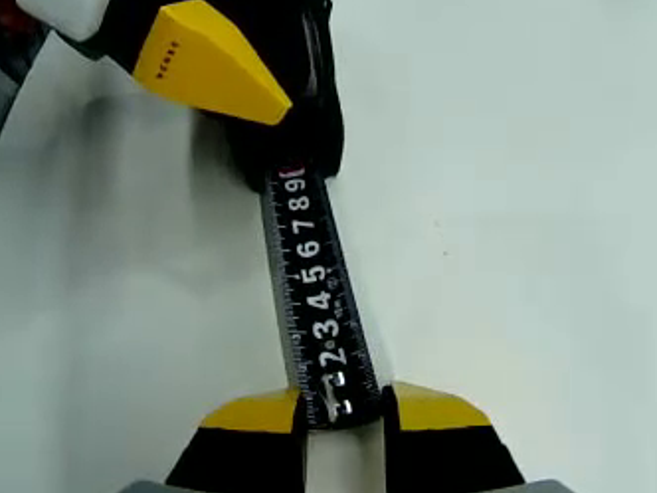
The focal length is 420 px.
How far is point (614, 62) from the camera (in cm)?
21.7
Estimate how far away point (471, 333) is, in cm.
13.4
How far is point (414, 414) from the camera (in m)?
0.09
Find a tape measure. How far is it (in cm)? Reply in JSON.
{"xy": [327, 363], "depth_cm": 11.5}
